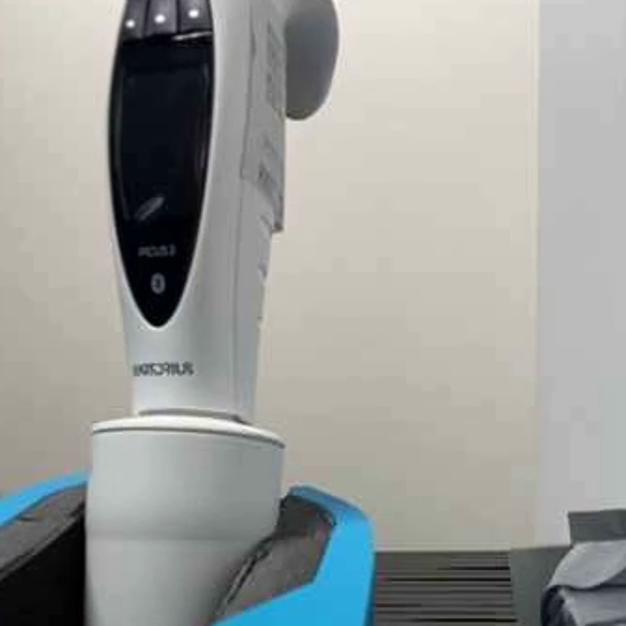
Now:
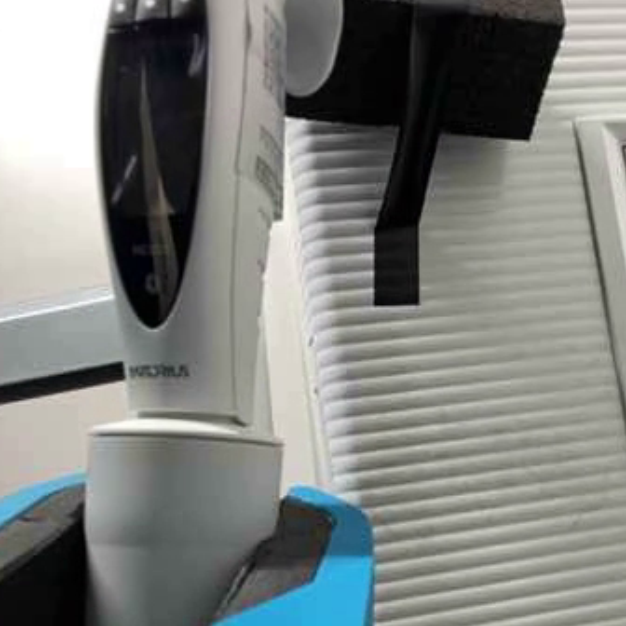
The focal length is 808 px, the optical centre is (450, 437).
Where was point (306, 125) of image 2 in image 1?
out of view
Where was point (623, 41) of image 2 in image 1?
out of view
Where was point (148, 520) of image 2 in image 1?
moved
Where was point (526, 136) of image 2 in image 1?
out of view
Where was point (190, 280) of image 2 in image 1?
moved
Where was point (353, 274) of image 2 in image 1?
out of view
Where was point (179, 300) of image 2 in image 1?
moved
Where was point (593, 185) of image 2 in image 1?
out of view
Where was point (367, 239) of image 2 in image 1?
out of view
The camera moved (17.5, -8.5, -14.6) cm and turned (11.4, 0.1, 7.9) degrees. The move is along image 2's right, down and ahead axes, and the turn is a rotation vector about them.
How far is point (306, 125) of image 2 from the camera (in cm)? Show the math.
In image 1: out of view, so can't triangulate
Depth ≈ 34.3 cm
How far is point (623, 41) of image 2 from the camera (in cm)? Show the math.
In image 1: out of view, so can't triangulate
Depth ≈ 37.6 cm
